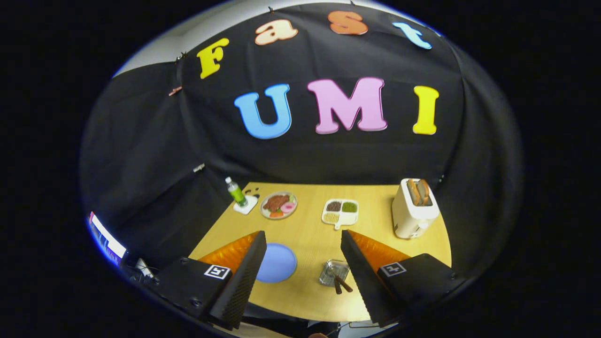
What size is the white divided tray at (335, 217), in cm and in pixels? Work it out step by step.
Actual size ≈ 16.1 cm
Opposite edges: (322, 214), (358, 214)
Size in the image = 358 - 322 = 36 px
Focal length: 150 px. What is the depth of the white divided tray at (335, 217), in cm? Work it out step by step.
Depth = focal length · actual size / size in the image = 150 · 16.1 / 36 = 67.1 cm
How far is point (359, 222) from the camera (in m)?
0.604
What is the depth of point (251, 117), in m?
0.790
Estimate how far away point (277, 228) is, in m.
0.659
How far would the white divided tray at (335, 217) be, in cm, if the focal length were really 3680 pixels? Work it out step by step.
Depth = focal length · actual size / size in the image = 3680 · 16.1 / 36 = 1645.8 cm
